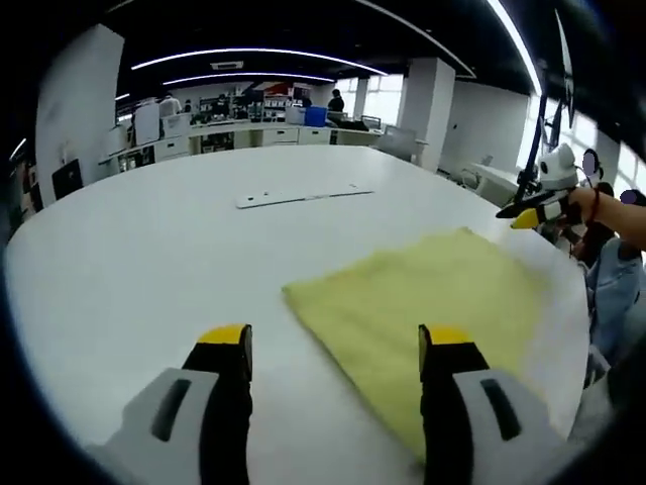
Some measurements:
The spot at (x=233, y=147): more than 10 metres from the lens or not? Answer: No
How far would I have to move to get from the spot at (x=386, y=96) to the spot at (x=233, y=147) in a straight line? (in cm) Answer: 434.6 centimetres
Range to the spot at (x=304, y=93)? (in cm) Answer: 450.3 centimetres
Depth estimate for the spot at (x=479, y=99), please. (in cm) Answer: 334.1 centimetres
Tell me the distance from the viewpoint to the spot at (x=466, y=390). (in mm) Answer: 48 millimetres
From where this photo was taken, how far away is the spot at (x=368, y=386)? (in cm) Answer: 12.5 centimetres
